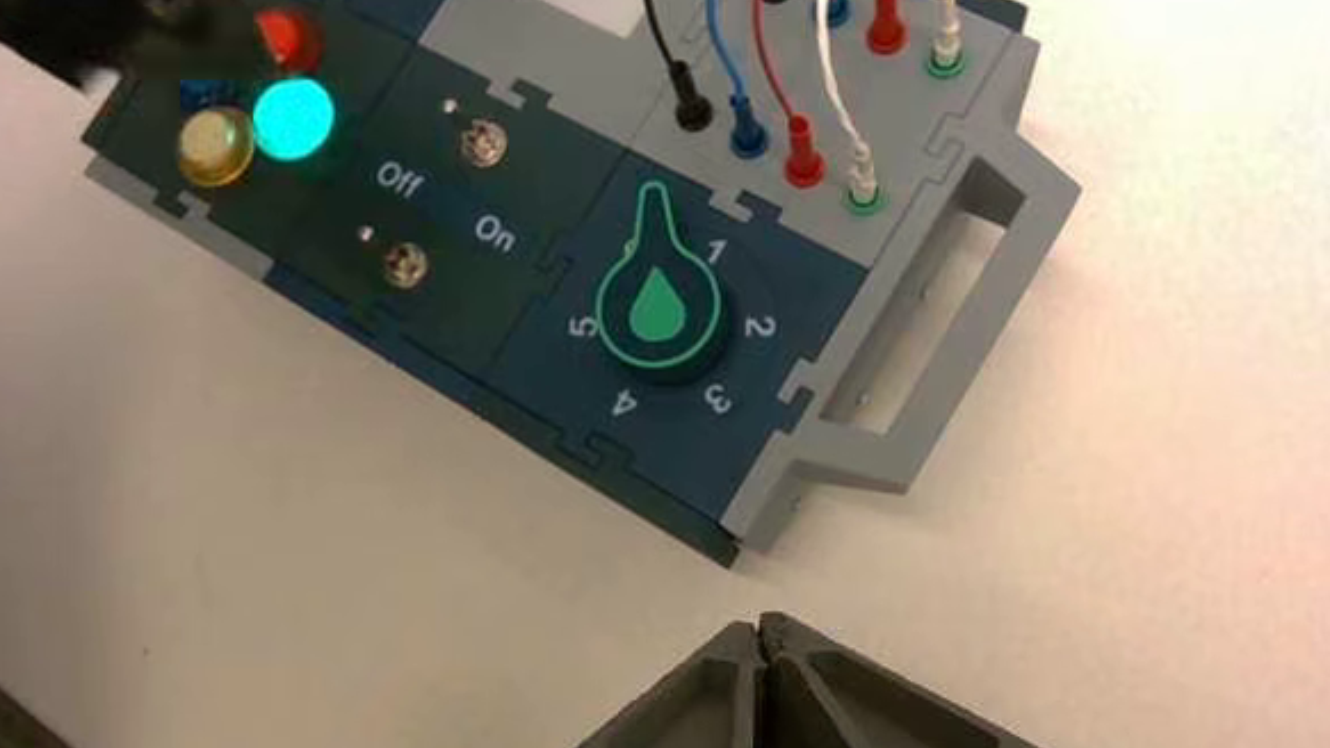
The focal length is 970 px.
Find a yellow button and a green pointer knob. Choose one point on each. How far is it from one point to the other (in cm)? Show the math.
Yellow button: at (215, 137), depth ~ 36.9 cm
Green pointer knob: at (658, 297), depth ~ 31.4 cm
Gap in the image plane ~ 18.6 cm
Depth gap = 36.9 - 31.4 = 5.5 cm
Straight-line distance = sqrt(gap in the image plane**2 + depth gap**2) = sqrt(18.6**2 + 5.5**2) = 19.4 cm
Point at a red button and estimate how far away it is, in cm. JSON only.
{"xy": [302, 49], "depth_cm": 37.2}
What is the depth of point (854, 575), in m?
0.395
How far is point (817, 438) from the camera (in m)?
0.319
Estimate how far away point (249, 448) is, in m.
0.451
